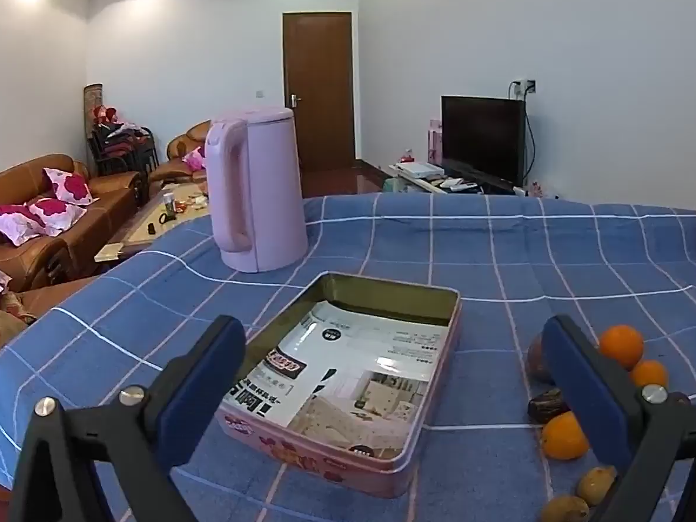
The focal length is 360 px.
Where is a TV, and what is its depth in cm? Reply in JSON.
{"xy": [482, 130], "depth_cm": 193.9}
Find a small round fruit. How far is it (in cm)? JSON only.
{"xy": [564, 441], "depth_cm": 18.3}
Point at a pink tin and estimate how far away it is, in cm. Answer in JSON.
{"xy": [377, 406], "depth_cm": 25.4}
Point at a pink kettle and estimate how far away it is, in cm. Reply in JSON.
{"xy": [256, 207], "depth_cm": 44.8}
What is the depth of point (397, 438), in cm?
22.3
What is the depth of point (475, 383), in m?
0.275
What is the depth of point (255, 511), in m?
0.156
